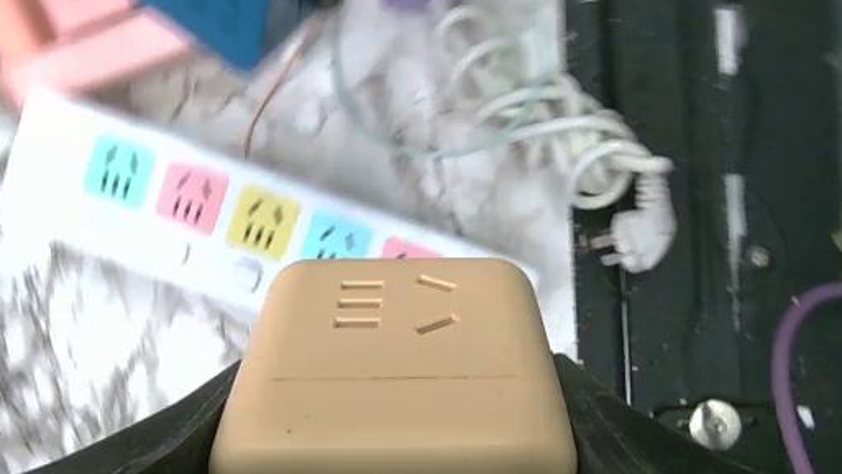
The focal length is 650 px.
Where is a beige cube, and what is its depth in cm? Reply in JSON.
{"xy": [393, 469], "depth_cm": 9.3}
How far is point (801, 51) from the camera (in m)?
0.365
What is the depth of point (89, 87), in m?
0.373
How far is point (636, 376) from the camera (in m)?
0.386
